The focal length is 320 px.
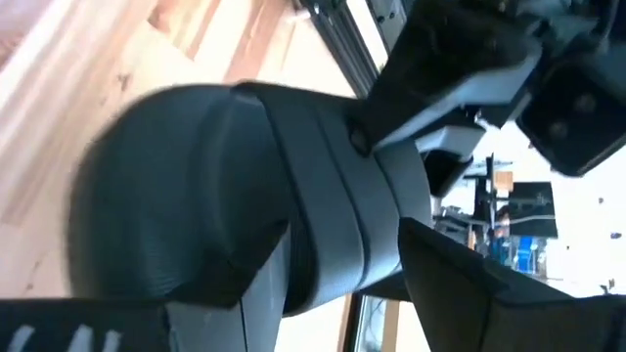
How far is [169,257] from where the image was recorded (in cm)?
8.2

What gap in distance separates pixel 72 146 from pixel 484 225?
3.35 meters

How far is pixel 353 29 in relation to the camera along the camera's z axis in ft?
1.71

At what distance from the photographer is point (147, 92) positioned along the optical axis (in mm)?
229

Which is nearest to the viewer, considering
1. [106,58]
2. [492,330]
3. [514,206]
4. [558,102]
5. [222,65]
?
[492,330]

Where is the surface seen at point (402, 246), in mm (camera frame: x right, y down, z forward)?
(26, 22, 101)

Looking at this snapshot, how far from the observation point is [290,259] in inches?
3.83

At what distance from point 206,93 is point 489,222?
3.35m

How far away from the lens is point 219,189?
9.4cm

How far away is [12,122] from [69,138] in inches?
1.02

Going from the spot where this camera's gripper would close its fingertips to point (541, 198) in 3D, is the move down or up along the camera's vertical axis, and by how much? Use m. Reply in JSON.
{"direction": "down", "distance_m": 0.167}

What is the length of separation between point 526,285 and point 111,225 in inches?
3.77

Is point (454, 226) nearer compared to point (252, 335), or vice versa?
point (252, 335)

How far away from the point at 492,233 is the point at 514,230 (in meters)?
0.20

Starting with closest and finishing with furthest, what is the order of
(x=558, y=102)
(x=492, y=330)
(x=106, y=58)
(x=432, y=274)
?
(x=492, y=330) → (x=432, y=274) → (x=558, y=102) → (x=106, y=58)

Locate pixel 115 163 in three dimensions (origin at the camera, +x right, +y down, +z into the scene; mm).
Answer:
(-55, -3, 84)

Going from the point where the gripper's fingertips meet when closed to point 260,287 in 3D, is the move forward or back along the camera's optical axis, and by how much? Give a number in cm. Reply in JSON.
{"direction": "back", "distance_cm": 4.2}

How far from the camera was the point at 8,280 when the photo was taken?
161mm

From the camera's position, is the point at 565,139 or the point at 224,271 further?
the point at 565,139

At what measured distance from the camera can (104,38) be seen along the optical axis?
20.4 cm

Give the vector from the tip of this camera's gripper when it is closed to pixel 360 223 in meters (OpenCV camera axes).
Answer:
(0.004, -0.002, 0.004)

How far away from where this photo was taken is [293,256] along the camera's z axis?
100mm

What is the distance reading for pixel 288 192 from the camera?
0.333 feet

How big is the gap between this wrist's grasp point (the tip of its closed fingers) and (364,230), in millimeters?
7

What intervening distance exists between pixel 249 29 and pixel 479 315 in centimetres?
33.4

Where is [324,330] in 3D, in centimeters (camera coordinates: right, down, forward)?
(0.7, 21.7, 44.3)

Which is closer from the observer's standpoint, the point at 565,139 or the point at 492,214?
the point at 565,139
